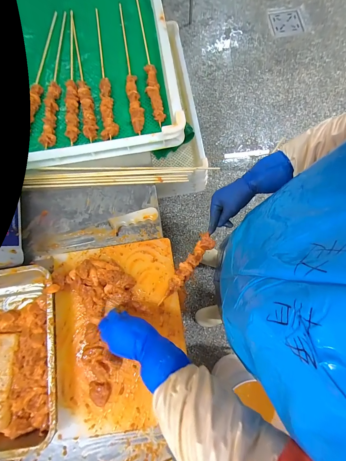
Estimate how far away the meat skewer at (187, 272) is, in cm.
48.7
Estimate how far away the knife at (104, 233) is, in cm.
54.6
